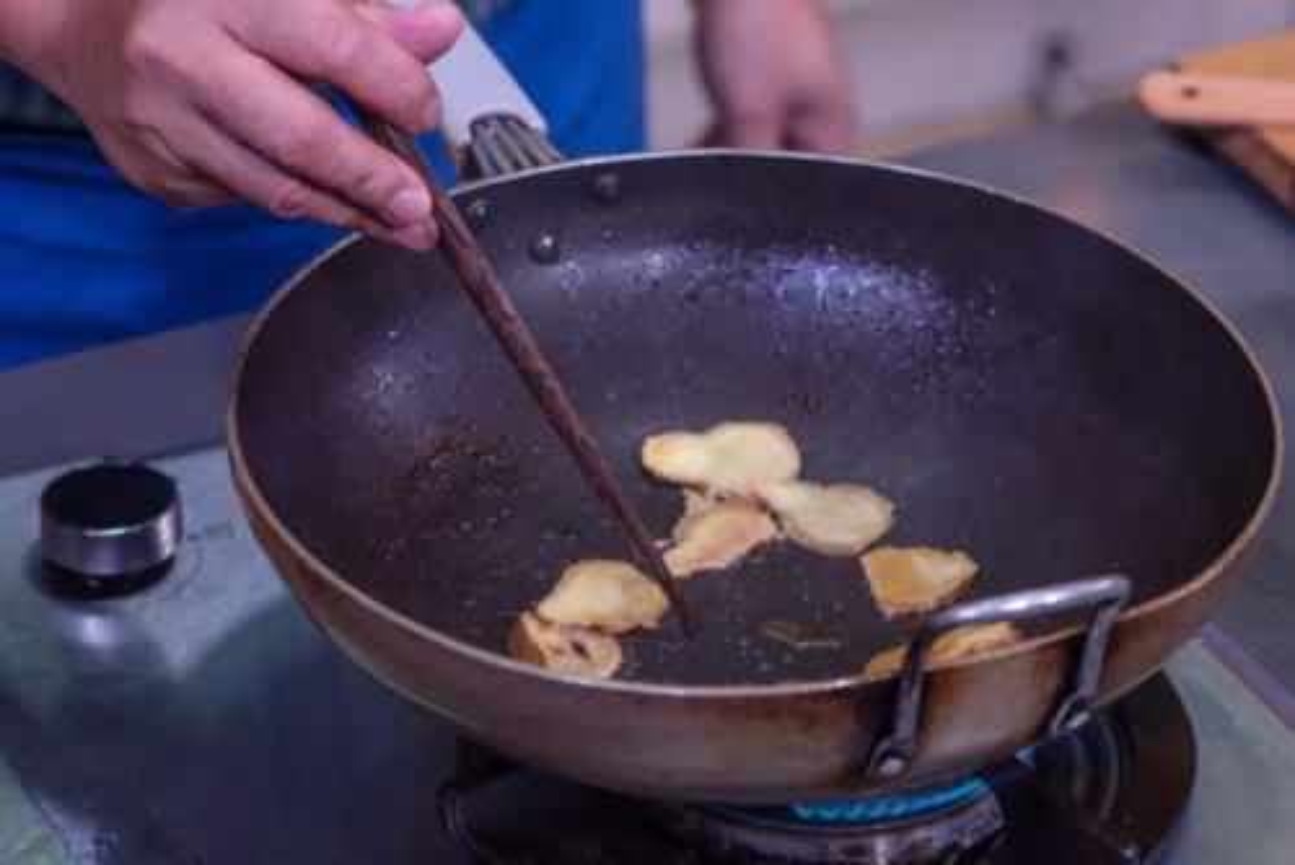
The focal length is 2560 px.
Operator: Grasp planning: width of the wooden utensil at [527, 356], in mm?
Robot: 7
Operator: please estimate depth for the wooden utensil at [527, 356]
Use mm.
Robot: 737
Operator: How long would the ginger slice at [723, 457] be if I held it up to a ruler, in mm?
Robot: 54
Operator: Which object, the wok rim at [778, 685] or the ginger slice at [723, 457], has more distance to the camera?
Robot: ginger slice
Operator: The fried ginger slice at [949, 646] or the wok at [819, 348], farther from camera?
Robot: wok
